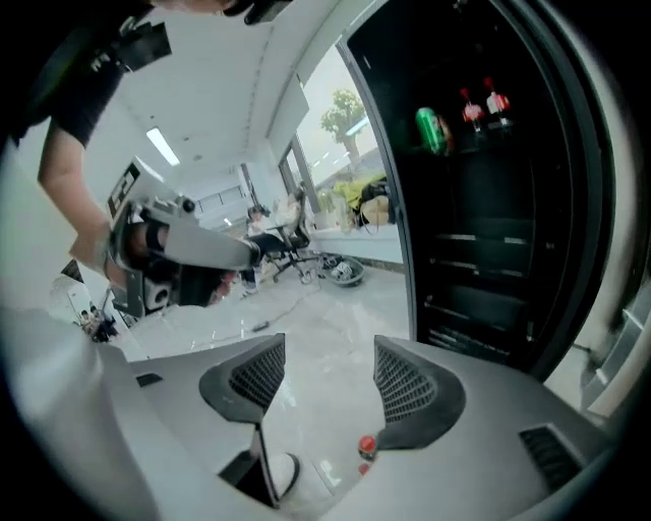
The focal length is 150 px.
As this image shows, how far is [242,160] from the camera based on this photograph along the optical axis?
3225mm

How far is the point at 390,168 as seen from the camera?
0.31 m

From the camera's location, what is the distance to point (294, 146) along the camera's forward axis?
80.26 inches

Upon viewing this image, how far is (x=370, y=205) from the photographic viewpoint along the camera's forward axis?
1109 millimetres

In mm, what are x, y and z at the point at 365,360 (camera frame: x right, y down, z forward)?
(171, 443, 602)

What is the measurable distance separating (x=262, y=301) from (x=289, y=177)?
2449mm

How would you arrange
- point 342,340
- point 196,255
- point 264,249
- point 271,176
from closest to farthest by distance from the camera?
point 196,255, point 342,340, point 264,249, point 271,176

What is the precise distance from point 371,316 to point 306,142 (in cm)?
236.0

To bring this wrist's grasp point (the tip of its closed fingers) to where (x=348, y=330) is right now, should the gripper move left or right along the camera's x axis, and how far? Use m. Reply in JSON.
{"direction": "right", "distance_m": 0.126}

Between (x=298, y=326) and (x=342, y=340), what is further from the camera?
(x=298, y=326)

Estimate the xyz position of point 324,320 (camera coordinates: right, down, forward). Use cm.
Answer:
(-1.4, 38.1, 95.4)

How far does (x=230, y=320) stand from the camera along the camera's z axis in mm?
1268

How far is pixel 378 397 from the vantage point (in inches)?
17.11

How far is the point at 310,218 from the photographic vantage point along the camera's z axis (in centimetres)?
238.7

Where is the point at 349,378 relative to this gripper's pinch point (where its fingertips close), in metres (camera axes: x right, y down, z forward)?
(0.100, 0.436, 0.441)

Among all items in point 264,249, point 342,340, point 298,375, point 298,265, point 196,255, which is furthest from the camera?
point 298,265

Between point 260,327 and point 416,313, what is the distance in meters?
1.03

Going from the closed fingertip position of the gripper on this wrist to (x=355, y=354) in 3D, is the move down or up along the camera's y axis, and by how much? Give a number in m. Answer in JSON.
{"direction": "down", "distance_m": 0.386}

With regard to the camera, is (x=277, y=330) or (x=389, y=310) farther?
(x=277, y=330)

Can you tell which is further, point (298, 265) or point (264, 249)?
point (298, 265)

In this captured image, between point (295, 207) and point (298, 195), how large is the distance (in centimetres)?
19.4

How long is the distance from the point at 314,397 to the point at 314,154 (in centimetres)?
248.2

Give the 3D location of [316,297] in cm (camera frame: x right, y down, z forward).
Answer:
(-8.5, 30.2, 124.6)

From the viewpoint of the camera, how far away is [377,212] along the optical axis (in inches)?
42.58

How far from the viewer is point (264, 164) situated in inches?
110.06

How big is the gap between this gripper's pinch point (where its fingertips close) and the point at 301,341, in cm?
84.8

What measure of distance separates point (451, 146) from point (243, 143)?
4295mm
